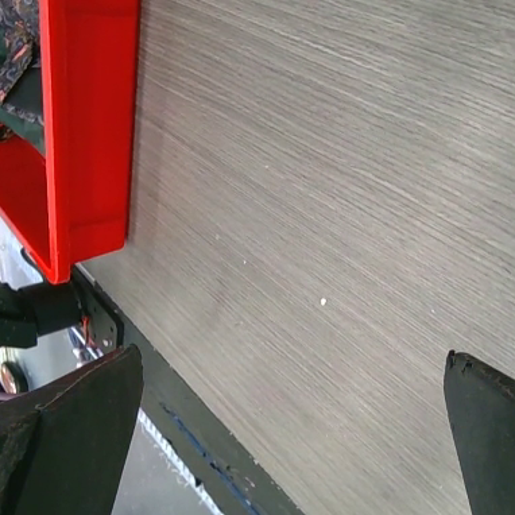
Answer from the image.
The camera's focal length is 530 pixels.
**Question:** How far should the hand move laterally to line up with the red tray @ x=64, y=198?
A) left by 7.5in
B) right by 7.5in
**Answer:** A)

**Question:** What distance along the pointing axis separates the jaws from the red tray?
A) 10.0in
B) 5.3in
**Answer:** A)

